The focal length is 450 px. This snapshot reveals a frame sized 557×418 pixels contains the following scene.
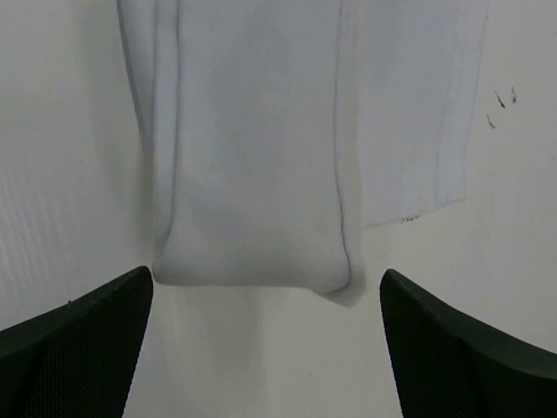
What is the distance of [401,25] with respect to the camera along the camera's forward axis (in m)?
0.226

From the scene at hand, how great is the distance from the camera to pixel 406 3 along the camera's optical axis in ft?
0.733

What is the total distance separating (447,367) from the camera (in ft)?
0.284

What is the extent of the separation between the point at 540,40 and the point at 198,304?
25.9 cm

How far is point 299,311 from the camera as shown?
26.6 centimetres

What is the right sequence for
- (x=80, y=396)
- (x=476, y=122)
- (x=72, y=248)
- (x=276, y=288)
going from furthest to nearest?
(x=476, y=122) > (x=276, y=288) > (x=72, y=248) > (x=80, y=396)

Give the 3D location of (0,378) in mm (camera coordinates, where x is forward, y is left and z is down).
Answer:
(70, 44, 27)

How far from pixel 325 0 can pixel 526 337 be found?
35.2 centimetres

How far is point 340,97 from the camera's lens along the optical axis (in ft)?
0.723

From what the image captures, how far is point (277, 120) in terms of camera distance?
197 millimetres

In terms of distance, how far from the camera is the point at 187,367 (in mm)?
246

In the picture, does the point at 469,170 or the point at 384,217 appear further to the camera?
the point at 469,170

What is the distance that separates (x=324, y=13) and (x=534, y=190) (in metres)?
0.227

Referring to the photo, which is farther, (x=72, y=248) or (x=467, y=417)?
(x=72, y=248)

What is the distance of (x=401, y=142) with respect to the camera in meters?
0.253

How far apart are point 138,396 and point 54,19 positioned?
0.186 meters

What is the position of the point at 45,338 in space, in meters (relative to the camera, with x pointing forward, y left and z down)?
(0.087, 0.046, 0.025)

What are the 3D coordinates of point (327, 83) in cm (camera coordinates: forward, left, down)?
(20.2, -2.2, -5.6)

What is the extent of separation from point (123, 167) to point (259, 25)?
3.24 inches

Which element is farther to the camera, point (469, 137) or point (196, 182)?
point (469, 137)

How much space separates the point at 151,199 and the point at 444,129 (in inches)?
6.70

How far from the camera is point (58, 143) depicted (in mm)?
181

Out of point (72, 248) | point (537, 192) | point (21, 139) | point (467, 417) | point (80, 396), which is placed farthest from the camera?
point (537, 192)
